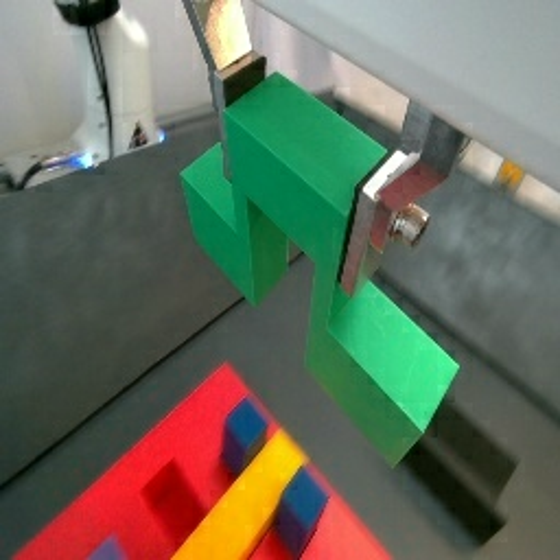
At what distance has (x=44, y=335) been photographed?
37.5cm

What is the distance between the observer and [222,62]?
13.4cm

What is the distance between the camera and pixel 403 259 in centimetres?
63.0

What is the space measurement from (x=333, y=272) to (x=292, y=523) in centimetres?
21.0

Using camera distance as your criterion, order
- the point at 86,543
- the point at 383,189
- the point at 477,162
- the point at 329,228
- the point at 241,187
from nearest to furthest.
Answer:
the point at 383,189, the point at 329,228, the point at 241,187, the point at 86,543, the point at 477,162

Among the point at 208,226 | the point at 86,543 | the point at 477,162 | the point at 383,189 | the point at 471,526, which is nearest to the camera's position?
the point at 383,189

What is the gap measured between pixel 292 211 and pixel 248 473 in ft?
0.766

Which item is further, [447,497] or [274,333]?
[274,333]

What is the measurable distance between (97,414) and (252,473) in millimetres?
216

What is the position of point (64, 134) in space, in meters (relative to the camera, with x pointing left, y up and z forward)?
(0.492, 0.261, 0.799)

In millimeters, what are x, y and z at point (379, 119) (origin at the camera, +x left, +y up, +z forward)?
(-218, 252, 700)

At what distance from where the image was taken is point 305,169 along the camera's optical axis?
0.123m

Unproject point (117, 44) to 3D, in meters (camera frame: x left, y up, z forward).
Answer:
(0.230, 0.262, 0.498)

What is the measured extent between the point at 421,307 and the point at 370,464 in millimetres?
271

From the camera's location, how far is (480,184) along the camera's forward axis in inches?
23.55

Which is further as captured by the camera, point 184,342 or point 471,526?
point 184,342

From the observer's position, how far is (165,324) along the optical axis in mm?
464

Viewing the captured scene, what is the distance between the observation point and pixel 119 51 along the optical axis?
1.648 ft

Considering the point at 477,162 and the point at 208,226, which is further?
the point at 477,162

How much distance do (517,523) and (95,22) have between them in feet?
2.381

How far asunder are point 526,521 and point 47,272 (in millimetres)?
601

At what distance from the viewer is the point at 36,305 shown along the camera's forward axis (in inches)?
14.66

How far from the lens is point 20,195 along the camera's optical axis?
1.200ft
